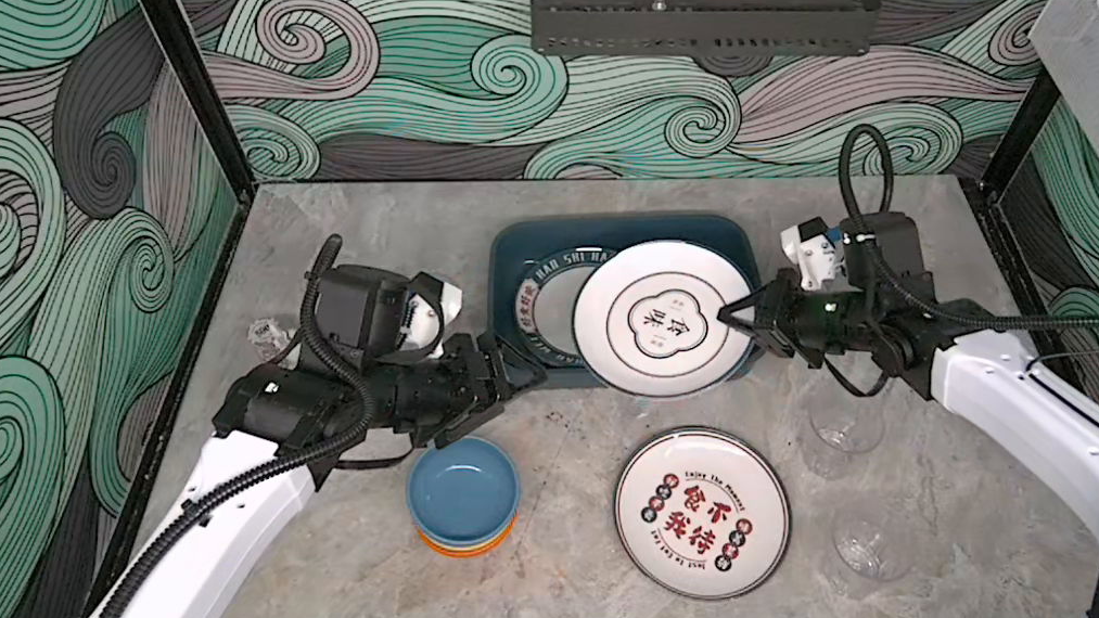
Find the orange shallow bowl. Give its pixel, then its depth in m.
(462, 552), 0.811 m
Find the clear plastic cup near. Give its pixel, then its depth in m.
(867, 548), 0.873 m
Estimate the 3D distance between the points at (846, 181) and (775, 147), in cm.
54.6
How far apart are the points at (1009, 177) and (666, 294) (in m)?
0.71
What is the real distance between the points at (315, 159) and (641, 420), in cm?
67.4
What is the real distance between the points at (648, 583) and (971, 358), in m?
0.43
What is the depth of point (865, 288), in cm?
70.6
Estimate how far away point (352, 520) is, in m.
0.90
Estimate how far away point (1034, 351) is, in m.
1.06
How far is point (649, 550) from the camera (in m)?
0.87
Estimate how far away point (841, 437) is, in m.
0.96
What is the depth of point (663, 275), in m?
0.89
